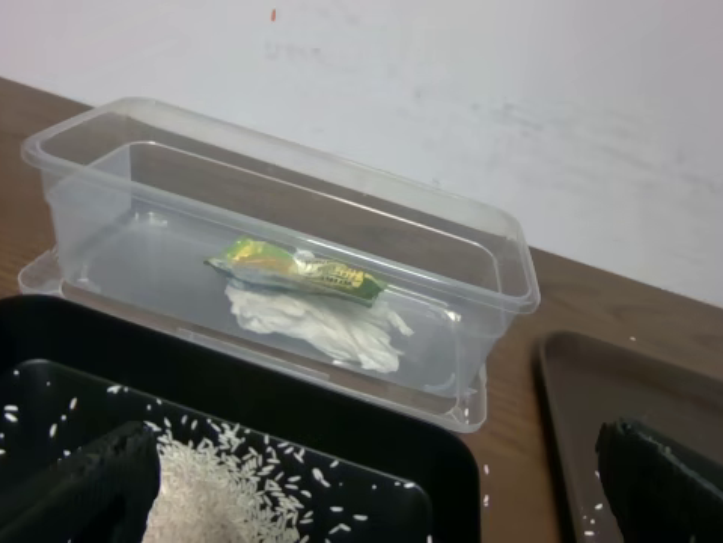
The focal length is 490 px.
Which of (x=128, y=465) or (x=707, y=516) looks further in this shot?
(x=128, y=465)

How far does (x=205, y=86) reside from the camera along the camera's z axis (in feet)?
1.88

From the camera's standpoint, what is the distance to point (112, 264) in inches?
13.08

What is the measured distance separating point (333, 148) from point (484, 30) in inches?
8.22

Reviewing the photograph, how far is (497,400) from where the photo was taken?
36.0cm

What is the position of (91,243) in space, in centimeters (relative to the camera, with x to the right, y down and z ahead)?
(-17.8, -1.8, 32.7)

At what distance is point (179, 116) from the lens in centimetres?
38.5

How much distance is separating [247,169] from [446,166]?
272mm

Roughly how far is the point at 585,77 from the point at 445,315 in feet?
1.22

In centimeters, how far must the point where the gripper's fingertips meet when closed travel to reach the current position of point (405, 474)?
20.5

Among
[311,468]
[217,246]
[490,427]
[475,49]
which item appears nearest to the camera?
[311,468]

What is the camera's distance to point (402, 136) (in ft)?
1.88

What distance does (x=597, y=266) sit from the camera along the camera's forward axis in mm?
626

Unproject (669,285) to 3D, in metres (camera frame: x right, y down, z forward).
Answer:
(0.406, 0.019, 0.629)

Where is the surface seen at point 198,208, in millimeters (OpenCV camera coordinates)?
(-93, -36, 283)

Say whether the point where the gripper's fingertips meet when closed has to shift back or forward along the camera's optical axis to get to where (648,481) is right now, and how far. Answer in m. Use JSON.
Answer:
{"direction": "back", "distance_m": 0.020}

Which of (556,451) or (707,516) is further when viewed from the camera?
(556,451)

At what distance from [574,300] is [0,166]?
58.0cm

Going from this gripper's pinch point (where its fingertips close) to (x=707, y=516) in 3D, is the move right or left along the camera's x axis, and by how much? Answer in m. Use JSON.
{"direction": "right", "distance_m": 0.044}

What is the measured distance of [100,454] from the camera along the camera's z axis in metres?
0.08

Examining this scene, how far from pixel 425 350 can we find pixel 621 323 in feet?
1.00

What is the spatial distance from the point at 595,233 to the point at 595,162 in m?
0.09

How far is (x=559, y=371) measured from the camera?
41.1 cm

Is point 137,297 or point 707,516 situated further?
point 137,297

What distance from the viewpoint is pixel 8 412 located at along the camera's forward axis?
25.6cm

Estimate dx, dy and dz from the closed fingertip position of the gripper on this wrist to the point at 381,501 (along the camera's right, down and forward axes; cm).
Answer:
(1.0, 9.3, 17.3)

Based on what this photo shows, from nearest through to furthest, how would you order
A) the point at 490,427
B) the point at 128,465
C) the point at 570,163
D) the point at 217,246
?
the point at 128,465
the point at 217,246
the point at 490,427
the point at 570,163
